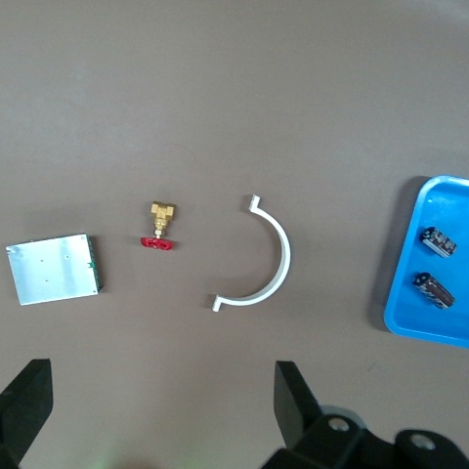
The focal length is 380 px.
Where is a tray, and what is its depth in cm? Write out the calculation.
Pixel: (458, 205)
Opposite edges: (438, 341), (468, 179)
Apparent span = √((468 - 438)² + (341 - 179)²) = 165 px
Real span ≈ 26.2 cm
Distance from the camera = focal length × real span / apparent span = 380 × 26.2 / 165 = 60.3 cm
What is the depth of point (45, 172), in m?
0.608
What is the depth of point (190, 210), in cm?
61.5
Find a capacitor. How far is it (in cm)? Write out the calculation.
Pixel: (425, 282)
Opposite edges: (417, 275), (448, 306)
Apparent span = √((448 - 417)² + (306 - 275)²) = 44 px
Real span ≈ 6.6 cm
Distance from the camera = focal length × real span / apparent span = 380 × 6.6 / 44 = 57.0 cm
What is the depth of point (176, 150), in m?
0.600
